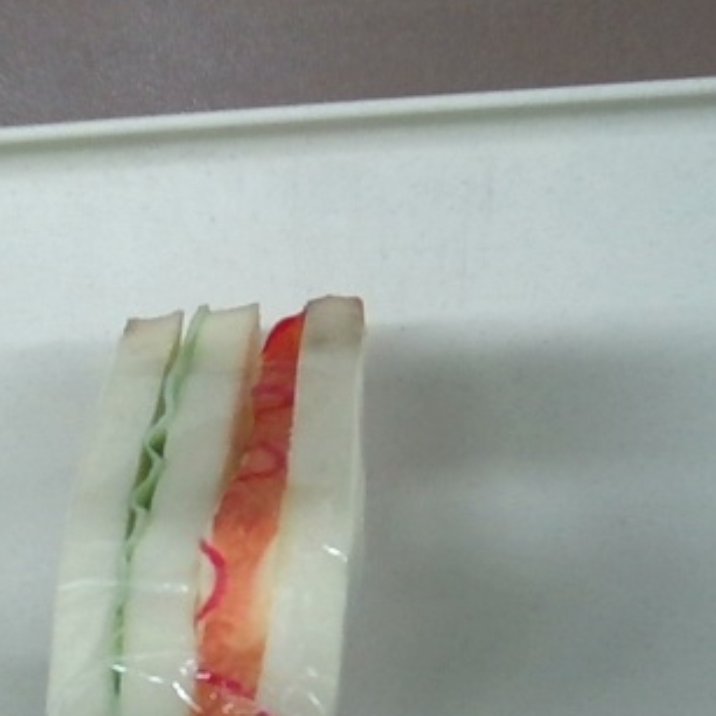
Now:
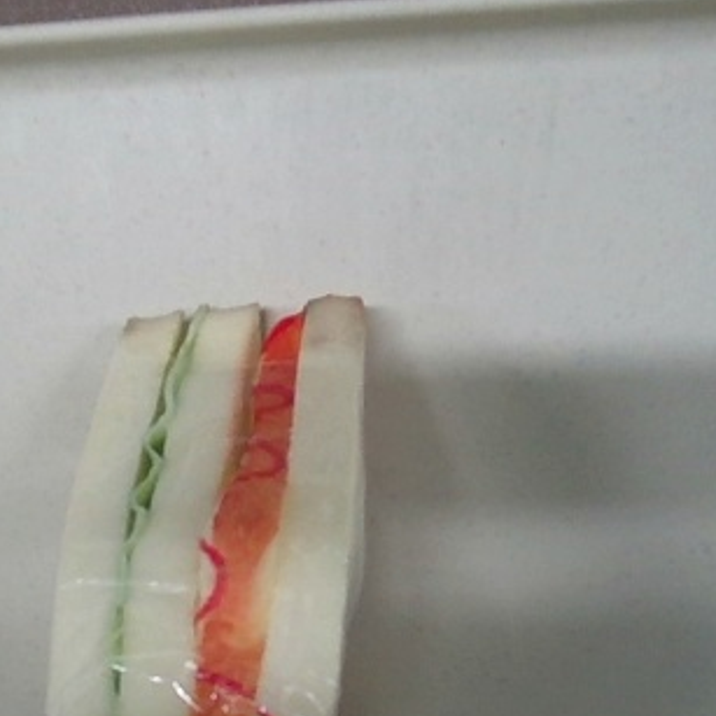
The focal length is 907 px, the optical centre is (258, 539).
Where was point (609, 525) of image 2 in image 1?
[545, 508]
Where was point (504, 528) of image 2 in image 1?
[463, 514]
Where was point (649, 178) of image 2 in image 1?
[565, 235]
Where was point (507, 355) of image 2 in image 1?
[460, 376]
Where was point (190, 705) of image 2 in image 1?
moved
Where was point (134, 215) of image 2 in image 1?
[152, 272]
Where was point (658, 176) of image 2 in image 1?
[572, 233]
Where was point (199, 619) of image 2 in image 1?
moved
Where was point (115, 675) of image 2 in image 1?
moved
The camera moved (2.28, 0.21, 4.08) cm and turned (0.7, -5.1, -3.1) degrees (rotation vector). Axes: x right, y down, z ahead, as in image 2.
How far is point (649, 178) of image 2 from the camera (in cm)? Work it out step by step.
Same point in image 1: (565, 235)
Lens distortion: small
Corrected for the turn = (565, 235) rotated by (-0.7, 5.1, 3.1) degrees = (673, 256)
Shift in y = 256 - 178 = 78 px
Pixels from centre = 256 - 539 = -283 px
Depth = (focal length * move down - pixels from centre * move ahead) / shift = (907 * 0.21 - (-283) * 4.08) / 78 = (190.47 - (-1154.64)) / 78 = 1345.11 / 78 = 17.2 cm
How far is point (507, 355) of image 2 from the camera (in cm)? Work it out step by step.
Same point in image 1: (460, 376)
Lens distortion: small
Corrected for the turn = (460, 376) rotated by (-0.7, 5.1, 3.1) degrees = (555, 397)
Shift in x = 555 - 507 = 48 px
Pixels from centre = 555 - 258 = 297 px
Depth = (focal length * move right - pixels from centre * move ahead) / shift = (907 * 2.28 - 297 * 4.08) / 48 = (2067.96 - 1211.76) / 48 = 856.2 / 48 = 17.8 cm
